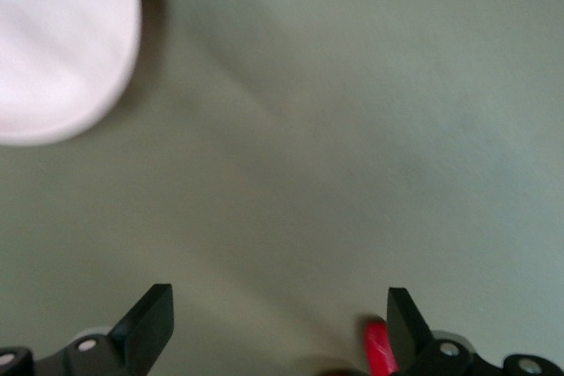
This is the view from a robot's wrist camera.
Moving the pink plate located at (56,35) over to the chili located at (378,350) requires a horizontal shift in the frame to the right.
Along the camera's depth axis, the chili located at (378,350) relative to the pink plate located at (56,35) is farther.
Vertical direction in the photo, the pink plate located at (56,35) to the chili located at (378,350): down.
